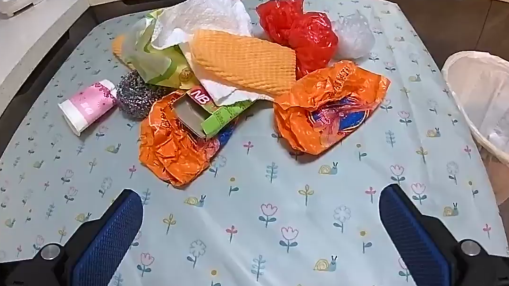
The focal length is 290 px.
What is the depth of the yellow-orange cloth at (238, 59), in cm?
34.5
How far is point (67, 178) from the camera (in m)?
0.297
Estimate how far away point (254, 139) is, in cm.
31.7
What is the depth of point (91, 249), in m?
0.068
